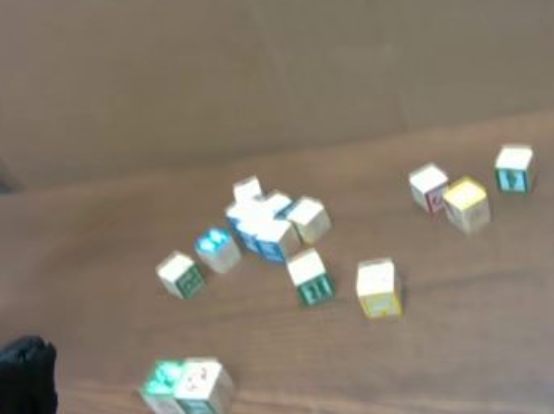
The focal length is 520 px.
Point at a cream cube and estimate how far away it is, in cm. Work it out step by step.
Position in the image: (308, 216)
Edge pixels: (294, 204), (324, 233)
Span in the image = √((324 - 294)² + (233 - 204)²) = 42 px
True span ≈ 4.3 cm
Distance from the camera = focal length · true span / span in the image = 520 · 4.3 / 42 = 53.2 cm
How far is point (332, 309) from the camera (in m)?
0.452
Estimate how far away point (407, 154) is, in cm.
62.0
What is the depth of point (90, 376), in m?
0.480
